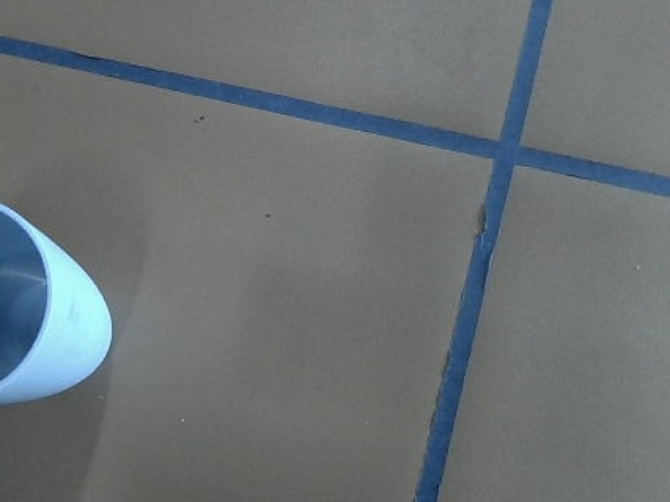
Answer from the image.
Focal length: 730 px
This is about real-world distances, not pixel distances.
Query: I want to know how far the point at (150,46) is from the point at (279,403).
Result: 21 cm
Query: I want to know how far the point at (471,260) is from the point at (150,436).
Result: 18 cm
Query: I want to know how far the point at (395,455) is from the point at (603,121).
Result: 20 cm
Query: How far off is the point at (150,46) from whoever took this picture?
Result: 40 cm
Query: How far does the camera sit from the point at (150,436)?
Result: 35 cm
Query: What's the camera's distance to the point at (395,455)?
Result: 35 cm
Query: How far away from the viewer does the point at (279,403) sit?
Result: 35 cm
